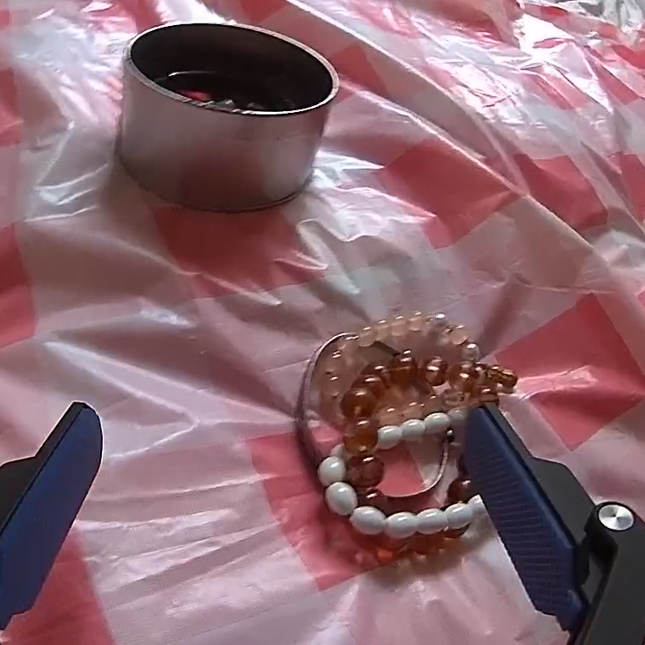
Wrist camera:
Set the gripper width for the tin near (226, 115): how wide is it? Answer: 8.8 cm
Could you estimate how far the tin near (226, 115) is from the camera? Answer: 18.9 cm
